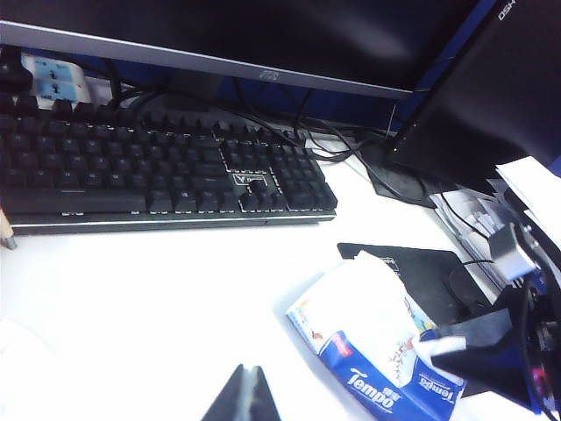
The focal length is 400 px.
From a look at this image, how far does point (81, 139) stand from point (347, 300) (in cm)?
28.7

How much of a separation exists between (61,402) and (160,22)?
0.284m

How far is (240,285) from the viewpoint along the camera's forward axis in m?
0.393

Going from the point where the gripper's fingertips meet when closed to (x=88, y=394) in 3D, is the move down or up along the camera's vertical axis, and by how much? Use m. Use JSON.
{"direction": "down", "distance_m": 0.085}

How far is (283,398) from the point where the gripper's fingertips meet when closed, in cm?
26.5

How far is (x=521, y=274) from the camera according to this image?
31.3 cm

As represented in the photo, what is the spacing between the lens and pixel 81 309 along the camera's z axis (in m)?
0.306

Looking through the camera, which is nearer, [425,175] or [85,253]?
[85,253]

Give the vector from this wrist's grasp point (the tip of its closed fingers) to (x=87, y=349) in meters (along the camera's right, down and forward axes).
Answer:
(-0.135, 0.061, 0.193)

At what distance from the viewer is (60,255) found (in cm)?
32.8

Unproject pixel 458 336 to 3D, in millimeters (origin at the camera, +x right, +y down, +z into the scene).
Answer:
(158, 115, 370)

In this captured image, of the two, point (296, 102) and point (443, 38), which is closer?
point (443, 38)

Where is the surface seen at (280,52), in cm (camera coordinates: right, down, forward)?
(-0.8, -16.4, 41.1)

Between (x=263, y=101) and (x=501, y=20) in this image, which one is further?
(x=263, y=101)

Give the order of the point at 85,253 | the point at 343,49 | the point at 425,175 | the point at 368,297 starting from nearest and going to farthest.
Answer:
the point at 85,253 → the point at 368,297 → the point at 343,49 → the point at 425,175

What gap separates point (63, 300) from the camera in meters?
0.304

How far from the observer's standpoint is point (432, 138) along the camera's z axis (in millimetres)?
665

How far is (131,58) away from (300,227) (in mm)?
269

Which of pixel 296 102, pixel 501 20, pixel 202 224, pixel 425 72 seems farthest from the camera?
pixel 296 102

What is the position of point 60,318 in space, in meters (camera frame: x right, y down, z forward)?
(-0.167, 0.079, 0.294)

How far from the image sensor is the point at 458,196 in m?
0.748

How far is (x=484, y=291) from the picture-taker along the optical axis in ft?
1.980

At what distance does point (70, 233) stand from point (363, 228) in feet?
1.214

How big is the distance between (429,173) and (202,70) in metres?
0.495

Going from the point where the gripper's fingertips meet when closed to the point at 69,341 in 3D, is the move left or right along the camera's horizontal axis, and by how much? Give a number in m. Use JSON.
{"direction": "left", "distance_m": 0.147}

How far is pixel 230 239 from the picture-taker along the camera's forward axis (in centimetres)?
43.0

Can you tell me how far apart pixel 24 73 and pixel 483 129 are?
0.649 meters
